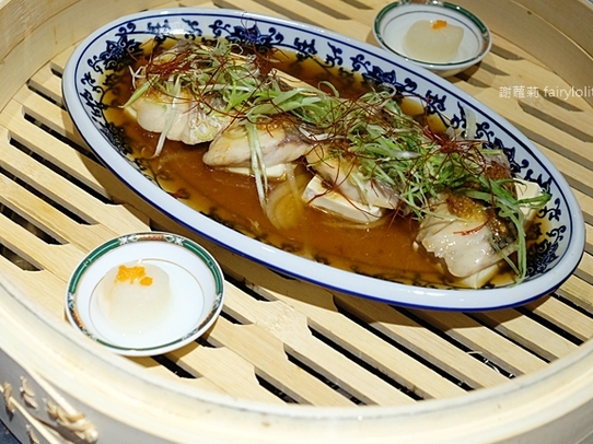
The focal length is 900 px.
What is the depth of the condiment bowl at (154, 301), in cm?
49.9
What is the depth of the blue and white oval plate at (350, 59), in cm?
57.3
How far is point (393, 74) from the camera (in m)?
0.554
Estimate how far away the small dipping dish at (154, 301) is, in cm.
49.9
